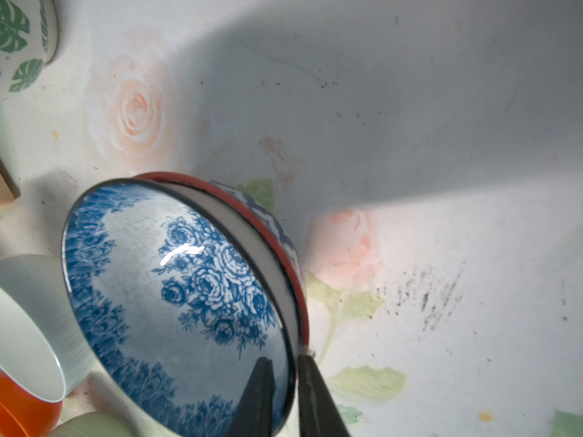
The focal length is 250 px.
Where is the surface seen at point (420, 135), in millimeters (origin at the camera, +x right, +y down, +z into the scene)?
(60, -36, 120)

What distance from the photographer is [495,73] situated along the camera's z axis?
0.106 m

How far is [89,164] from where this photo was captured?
18.8 cm

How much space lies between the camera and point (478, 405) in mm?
151

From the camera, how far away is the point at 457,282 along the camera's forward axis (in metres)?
0.134

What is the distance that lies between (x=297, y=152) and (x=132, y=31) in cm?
12.2

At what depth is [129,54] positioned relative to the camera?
15.0cm

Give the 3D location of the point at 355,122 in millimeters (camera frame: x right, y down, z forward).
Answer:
(32, -44, 126)

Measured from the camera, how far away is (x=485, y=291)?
13.1cm

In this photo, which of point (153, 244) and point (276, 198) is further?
point (276, 198)

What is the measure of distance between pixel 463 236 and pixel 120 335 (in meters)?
0.184

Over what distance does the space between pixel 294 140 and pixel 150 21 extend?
4.20 inches

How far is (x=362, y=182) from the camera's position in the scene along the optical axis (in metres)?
0.133

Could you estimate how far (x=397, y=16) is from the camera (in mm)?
109

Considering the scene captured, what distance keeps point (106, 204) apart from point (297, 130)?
9.7 centimetres

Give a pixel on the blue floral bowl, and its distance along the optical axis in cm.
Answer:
(170, 295), 13.8 cm

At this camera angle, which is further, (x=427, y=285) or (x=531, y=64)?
(x=427, y=285)

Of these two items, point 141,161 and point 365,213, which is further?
point 141,161
